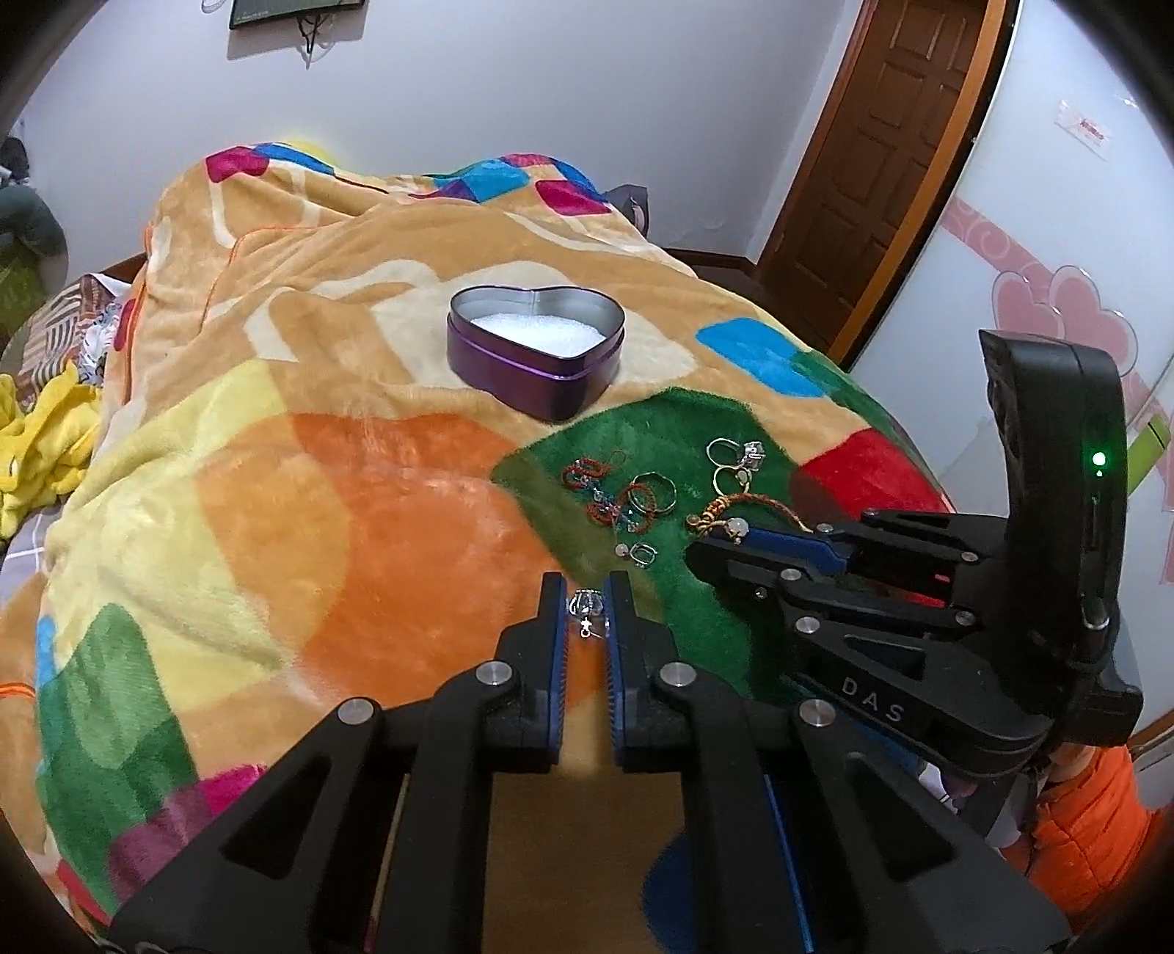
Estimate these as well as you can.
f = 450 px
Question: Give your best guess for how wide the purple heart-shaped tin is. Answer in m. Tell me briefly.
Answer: Probably around 0.091 metres.

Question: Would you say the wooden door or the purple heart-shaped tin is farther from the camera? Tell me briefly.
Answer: Farther: the wooden door

